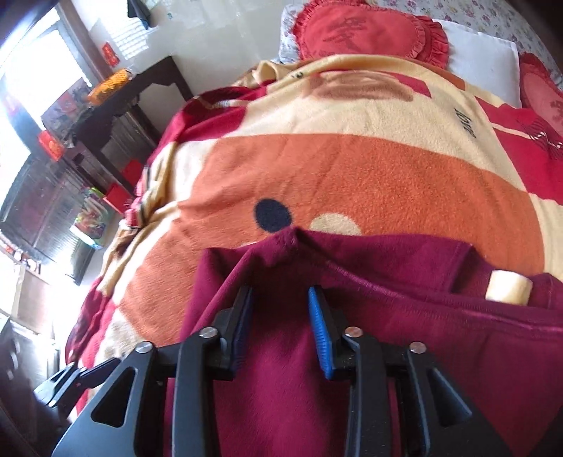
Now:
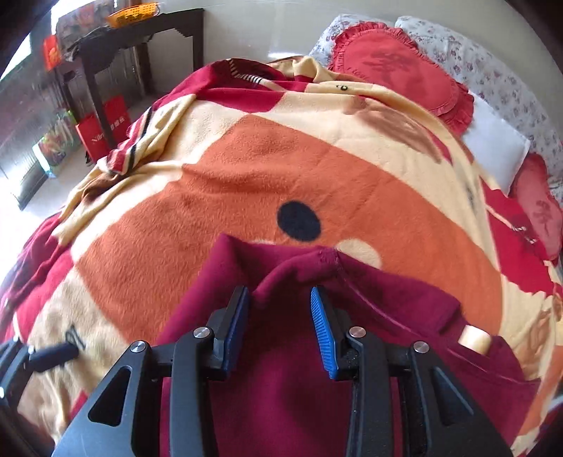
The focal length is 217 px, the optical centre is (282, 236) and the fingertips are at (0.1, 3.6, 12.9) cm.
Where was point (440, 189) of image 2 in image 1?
[418, 126]
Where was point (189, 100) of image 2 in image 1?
[172, 147]
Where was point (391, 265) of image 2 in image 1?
[371, 227]
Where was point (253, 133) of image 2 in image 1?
[222, 154]
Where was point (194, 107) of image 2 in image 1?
[177, 152]
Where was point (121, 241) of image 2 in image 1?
[145, 278]
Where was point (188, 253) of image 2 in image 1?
[193, 273]
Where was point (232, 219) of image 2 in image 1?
[221, 234]
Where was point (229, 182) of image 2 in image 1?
[210, 204]
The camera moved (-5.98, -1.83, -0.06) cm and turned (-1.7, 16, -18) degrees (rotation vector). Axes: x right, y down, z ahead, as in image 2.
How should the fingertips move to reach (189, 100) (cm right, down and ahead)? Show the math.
Same point in image 1: (172, 147)
Lens distortion: significant, but it mostly cancels in the depth
Without the rotation = (172, 147) rotated by (1.7, -16, 18) degrees = (124, 75)
Parallax in x = 124 - 189 = -65 px
Pixels from centre = 124 - 282 = -158 px
Depth = (focal length × move right - pixels from centre × move ahead) / parallax = (217 × (-5.98) - (-158) × (-0.06)) / (-65) = (-1297.66 - 9.48) / (-65) = -1307.14 / (-65) = 20.1 cm
Right of the camera ≈ -10.8 cm
Down from the camera ≈ -16.0 cm
From the fingertips = (right, down, depth) - fingertips = (-10.8, -16.0, 20.1) - (0.1, 3.6, 12.9) = (-10.9, -19.6, 7.2) cm
Between the fingers? no
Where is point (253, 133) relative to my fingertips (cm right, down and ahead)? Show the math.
Same point in image 1: (222, 154)
Lens distortion: small
Without the rotation = (222, 154) rotated by (1.7, -16, 18) degrees = (184, 111)
Parallax in x = 184 - 253 = -69 px
Pixels from centre = 184 - 282 = -98 px
Depth = (focal length × move right - pixels from centre × move ahead) / parallax = (217 × (-5.98) - (-98) × (-0.06)) / (-69) = (-1297.66 - 5.88) / (-69) = -1303.54 / (-69) = 18.9 cm
Right of the camera ≈ -2.8 cm
Down from the camera ≈ -9.8 cm
From the fingertips = (right, down, depth) - fingertips = (-2.8, -9.8, 18.9) - (0.1, 3.6, 12.9) = (-2.9, -13.4, 6.0) cm
Between the fingers? no
